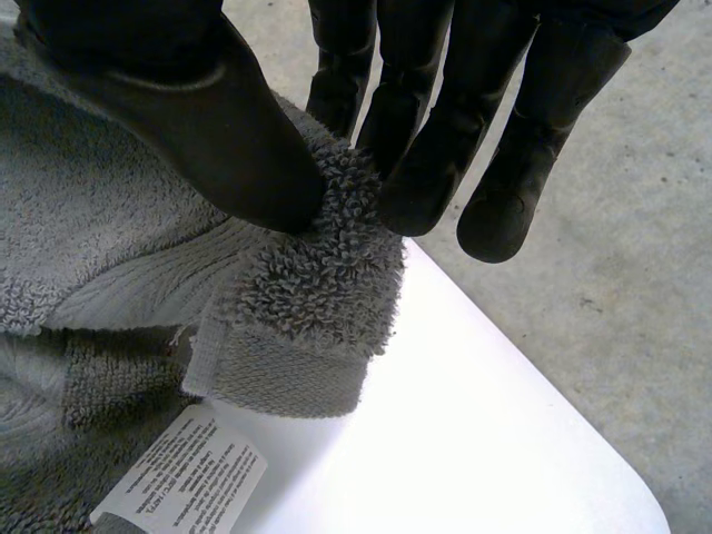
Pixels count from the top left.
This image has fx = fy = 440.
Q1. How far into the scene is the spot at 604,450, counting from the camera?
a: 27.1 cm b: 52.8 cm
A1. b

Q2. How far into the scene is the spot at 686,39, counting from the camera?
a: 28.5 cm b: 115.7 cm c: 45.5 cm d: 72.5 cm
A2. c

Q3. How far into the scene is the spot at 564,259, counting from the camera?
a: 94.5 cm b: 54.6 cm
A3. b

Q4. How far into the scene is the spot at 635,484, counting from the camera?
a: 211.5 cm b: 426.2 cm c: 104.9 cm d: 52.1 cm
A4. d

Q5. How far into the scene is the spot at 492,276, counting from the camera?
a: 59.0 cm b: 99.2 cm c: 280.3 cm d: 166.7 cm
A5. a

Q6. How far into the scene is the spot at 304,43, counting from the camera?
a: 127.7 cm b: 64.8 cm
A6. b

